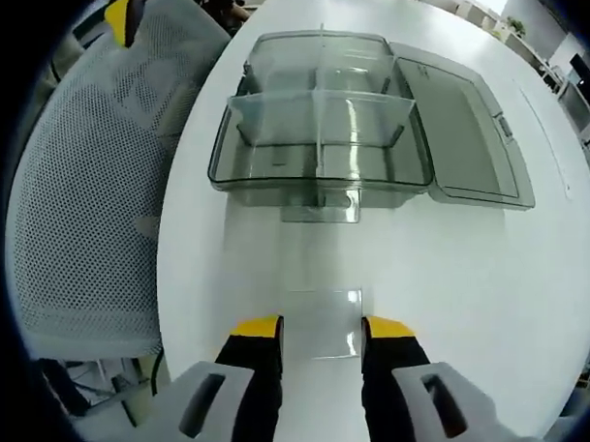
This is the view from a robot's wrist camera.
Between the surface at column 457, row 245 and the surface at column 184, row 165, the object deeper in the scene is the surface at column 184, row 165.
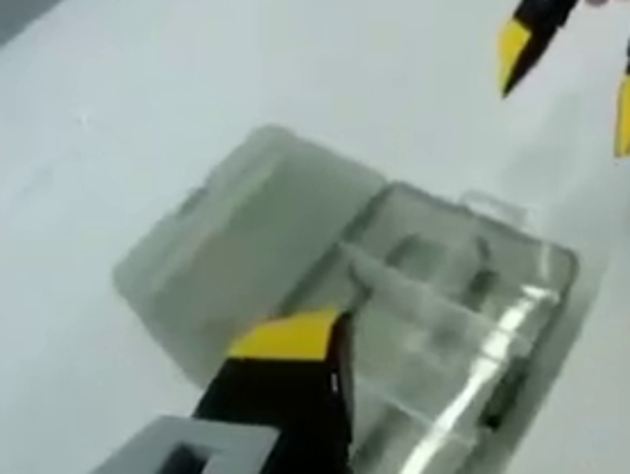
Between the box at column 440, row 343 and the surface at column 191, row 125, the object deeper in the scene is the surface at column 191, row 125.
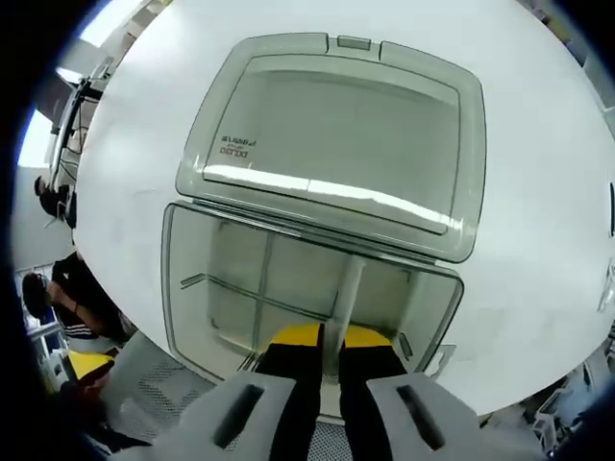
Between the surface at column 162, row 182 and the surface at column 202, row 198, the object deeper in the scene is the surface at column 162, row 182.
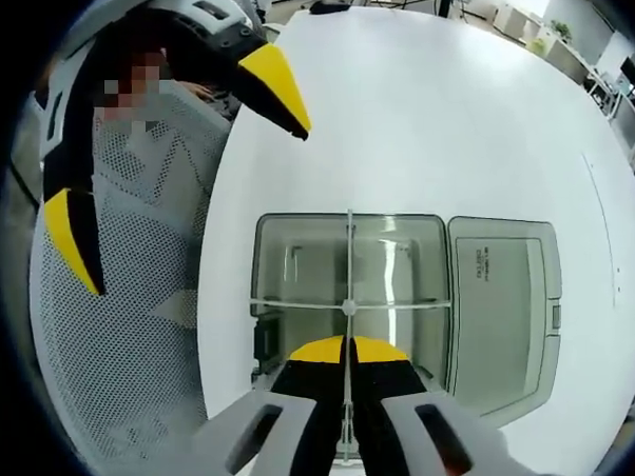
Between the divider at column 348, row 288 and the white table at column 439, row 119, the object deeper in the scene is the white table.
